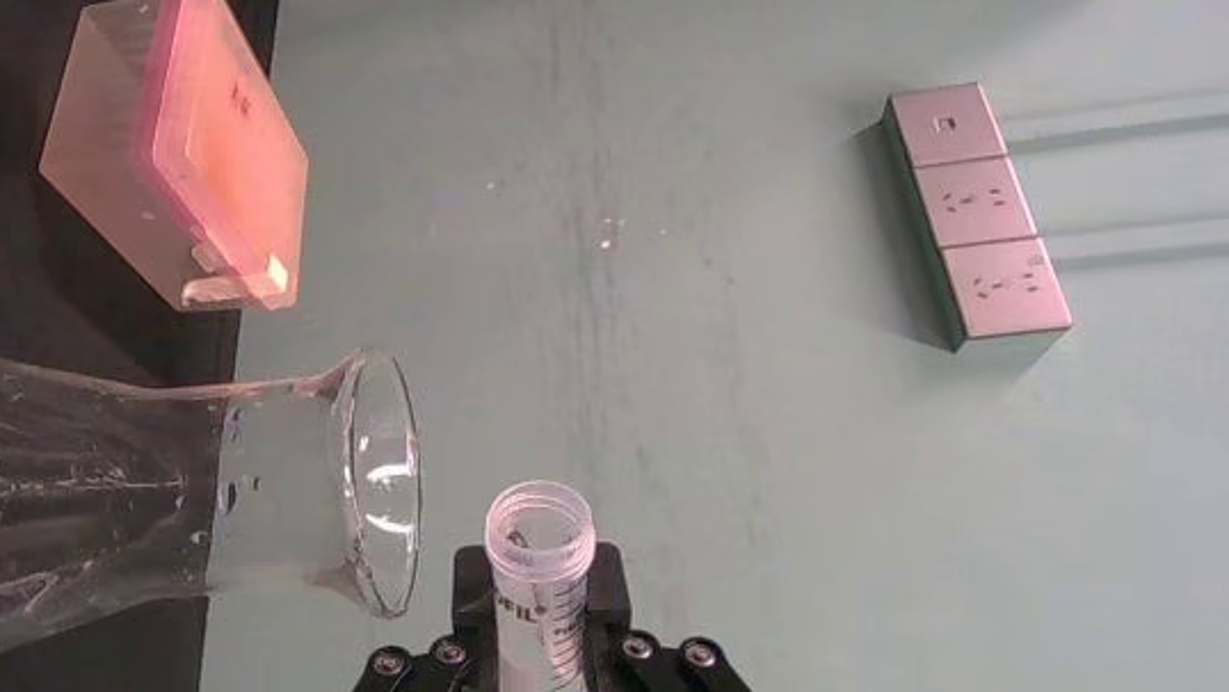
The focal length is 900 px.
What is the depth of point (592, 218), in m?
0.877
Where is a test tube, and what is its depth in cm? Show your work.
Pixel: (537, 524)
Edges: (496, 618), (583, 618)
Size in pixels = 583 − 496 = 87 px
Real size ≈ 1.4 cm
Depth = focal length × real size / size in pixels = 900 × 1.4 / 87 = 14.5 cm
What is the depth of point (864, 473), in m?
0.733
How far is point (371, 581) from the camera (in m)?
0.135
